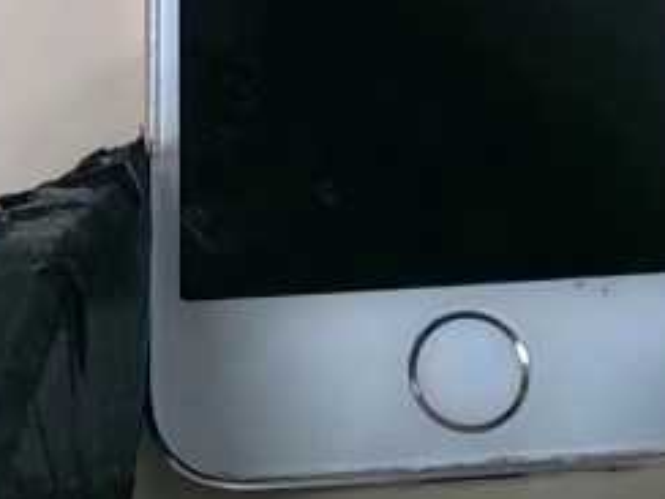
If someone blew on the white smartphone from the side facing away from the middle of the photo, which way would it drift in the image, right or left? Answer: left
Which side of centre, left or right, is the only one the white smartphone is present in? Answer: right
